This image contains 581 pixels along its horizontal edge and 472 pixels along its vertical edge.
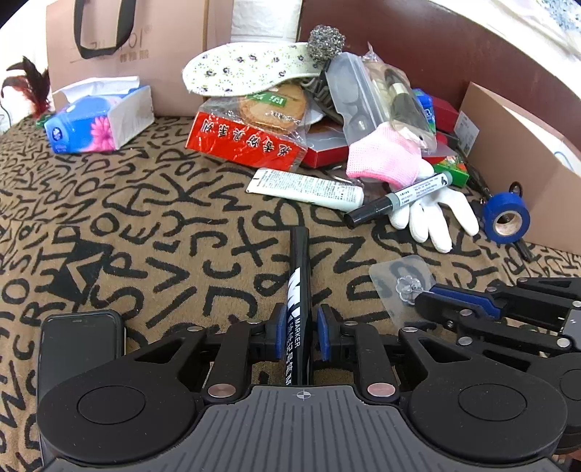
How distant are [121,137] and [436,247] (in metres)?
0.366

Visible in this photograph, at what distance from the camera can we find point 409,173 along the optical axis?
237mm

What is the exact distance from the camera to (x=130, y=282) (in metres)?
0.159

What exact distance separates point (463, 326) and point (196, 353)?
12.9 cm

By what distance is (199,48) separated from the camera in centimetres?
25.8

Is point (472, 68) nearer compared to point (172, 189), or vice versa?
point (172, 189)

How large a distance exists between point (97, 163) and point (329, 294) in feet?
0.973

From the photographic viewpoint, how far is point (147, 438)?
3.9 cm

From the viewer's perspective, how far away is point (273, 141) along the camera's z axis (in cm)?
23.6

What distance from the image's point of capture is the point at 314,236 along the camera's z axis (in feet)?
0.701

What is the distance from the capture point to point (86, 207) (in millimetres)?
195

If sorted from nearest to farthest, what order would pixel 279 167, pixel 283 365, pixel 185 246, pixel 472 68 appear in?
1. pixel 283 365
2. pixel 185 246
3. pixel 279 167
4. pixel 472 68

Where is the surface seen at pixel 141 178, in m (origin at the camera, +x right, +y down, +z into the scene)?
(-0.158, -0.068, 0.228)

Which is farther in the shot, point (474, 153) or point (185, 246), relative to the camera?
point (474, 153)

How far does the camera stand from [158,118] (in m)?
0.331

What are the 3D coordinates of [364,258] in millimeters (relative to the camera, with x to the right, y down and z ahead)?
(48, 9, 204)

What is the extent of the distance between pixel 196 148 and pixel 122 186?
0.087m

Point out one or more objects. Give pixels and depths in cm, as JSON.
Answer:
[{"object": "patterned cover", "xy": [153, 218], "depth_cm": 20.0}, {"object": "black marker", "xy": [299, 287], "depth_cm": 16.5}, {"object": "white tube", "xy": [305, 189], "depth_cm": 23.3}]
